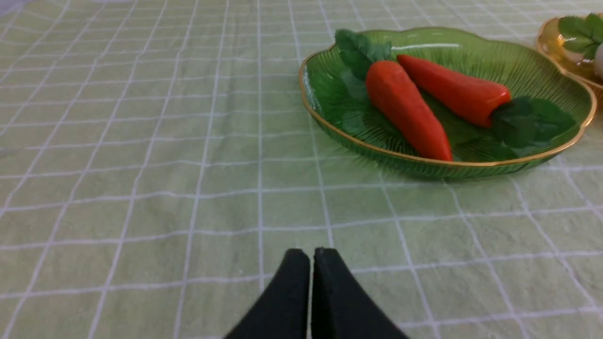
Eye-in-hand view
Pixel (129,49) has a depth from the camera of 53 cm.
The camera is separated from pixel (510,180) by 33 cm.
In the depth comparison of pixel (443,263) and pixel (219,84), the closer one is pixel (443,263).
